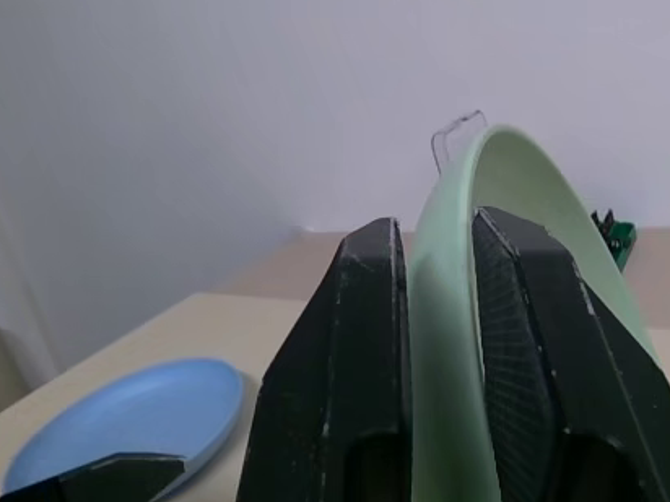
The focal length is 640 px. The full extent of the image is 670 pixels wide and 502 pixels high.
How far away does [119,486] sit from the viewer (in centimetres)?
29.4

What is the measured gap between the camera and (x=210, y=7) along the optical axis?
85.9 cm

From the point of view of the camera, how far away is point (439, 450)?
8.2 cm

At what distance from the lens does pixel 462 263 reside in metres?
0.085

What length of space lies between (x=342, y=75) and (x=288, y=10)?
0.355 feet

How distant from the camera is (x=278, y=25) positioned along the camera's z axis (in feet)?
2.666

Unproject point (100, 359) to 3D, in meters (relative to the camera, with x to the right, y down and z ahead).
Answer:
(-0.278, 0.129, 0.793)

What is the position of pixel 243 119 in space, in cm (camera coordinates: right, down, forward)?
(-12.9, -18.8, 91.2)

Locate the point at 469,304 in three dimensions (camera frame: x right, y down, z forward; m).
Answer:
(0.017, 0.007, 0.082)

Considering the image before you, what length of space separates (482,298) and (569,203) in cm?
11.2

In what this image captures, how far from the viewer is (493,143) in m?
0.143

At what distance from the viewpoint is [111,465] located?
11.57 inches

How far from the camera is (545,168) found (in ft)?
0.558

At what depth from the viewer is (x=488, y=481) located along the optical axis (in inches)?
3.01
